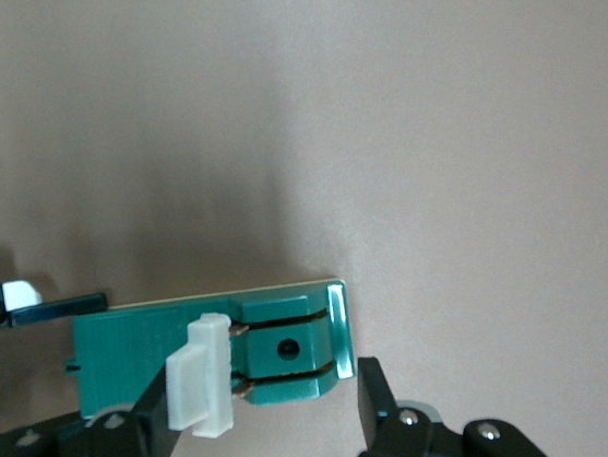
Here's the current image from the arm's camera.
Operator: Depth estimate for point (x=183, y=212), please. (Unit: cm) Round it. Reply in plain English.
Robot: The depth of point (x=183, y=212) is 21 centimetres.
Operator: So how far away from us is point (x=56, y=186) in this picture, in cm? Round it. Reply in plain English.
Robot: Seen from the camera, point (x=56, y=186) lies at a depth of 20 centimetres.
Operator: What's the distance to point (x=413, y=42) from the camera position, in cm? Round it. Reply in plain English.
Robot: The distance from the camera to point (x=413, y=42) is 22 centimetres.
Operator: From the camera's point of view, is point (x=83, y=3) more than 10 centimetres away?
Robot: yes
